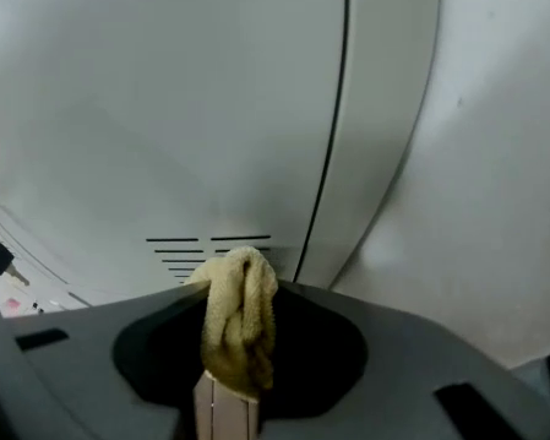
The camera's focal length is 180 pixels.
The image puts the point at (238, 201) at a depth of 0.069 m.
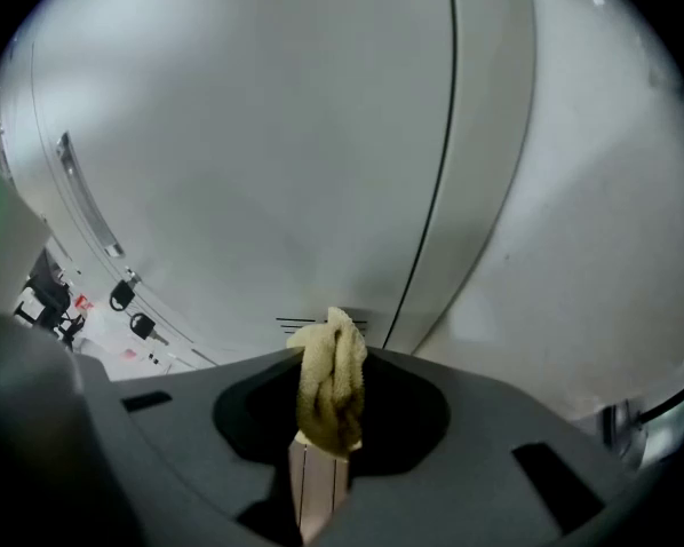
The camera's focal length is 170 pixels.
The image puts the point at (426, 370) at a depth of 0.064 m.
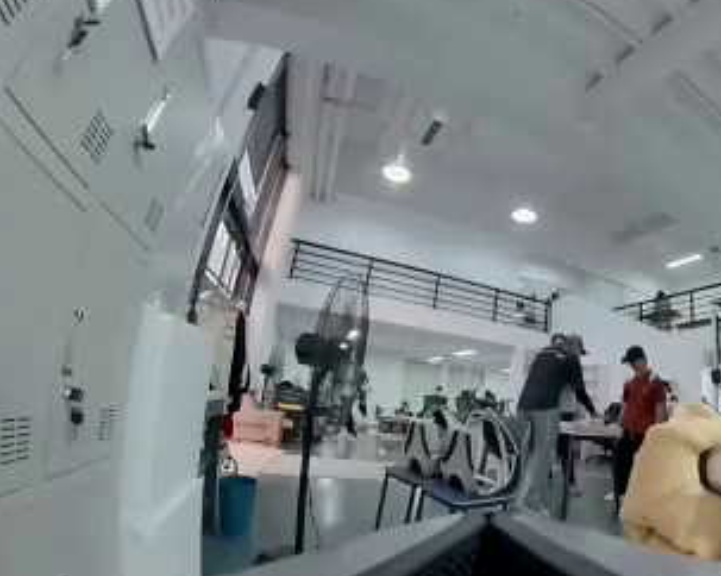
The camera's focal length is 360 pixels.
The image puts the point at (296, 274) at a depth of 6.570 m.
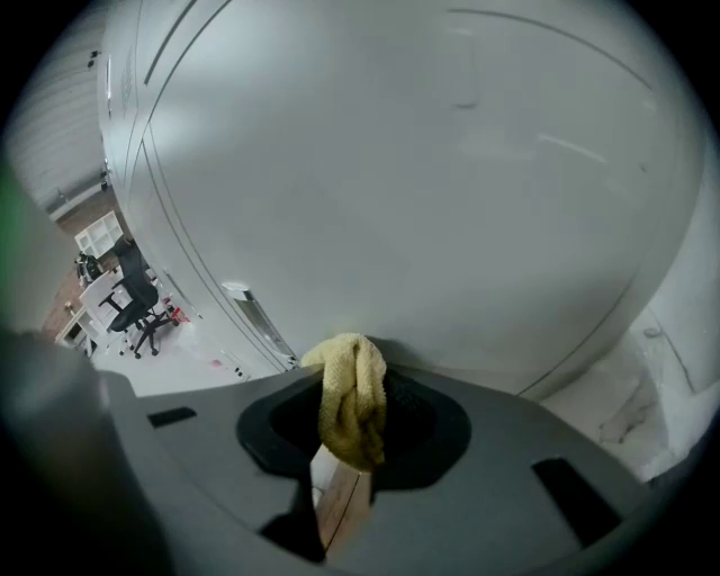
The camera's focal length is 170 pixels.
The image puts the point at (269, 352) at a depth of 0.189 m.
